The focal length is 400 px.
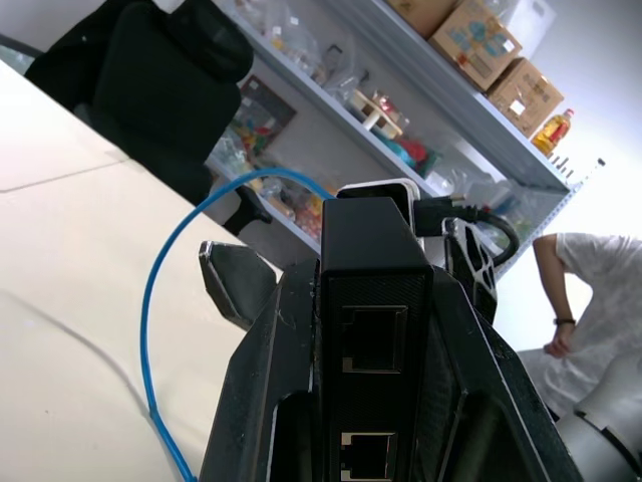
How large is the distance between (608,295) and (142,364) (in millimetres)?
1350

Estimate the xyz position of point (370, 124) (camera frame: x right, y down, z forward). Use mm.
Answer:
(188, -455, 1497)

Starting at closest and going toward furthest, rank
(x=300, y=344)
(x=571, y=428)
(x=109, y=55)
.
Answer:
(x=300, y=344) < (x=571, y=428) < (x=109, y=55)

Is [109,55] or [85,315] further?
[109,55]

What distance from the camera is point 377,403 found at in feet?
0.26

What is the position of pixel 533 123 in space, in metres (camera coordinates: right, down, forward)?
(0.720, -0.412, 1.330)

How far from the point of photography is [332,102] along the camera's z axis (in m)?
1.44

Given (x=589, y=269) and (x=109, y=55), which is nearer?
(x=109, y=55)

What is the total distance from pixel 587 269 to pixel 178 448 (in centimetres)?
134.2

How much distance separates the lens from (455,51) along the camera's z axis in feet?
4.07

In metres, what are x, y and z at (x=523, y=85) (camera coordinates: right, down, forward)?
(0.670, -0.526, 1.297)

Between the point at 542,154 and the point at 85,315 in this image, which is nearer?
the point at 85,315

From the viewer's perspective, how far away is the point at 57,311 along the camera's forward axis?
0.927ft

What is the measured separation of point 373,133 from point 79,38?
1.01 m

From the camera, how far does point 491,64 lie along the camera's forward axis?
1249 mm

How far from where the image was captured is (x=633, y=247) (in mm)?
1142

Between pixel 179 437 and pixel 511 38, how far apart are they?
142.0cm

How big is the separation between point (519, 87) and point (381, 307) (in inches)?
58.45

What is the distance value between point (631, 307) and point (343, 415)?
4.586 feet

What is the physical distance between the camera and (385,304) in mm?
72

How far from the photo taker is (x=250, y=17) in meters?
1.30

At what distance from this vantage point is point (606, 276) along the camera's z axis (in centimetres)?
119.3

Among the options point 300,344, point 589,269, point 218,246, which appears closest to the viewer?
point 300,344
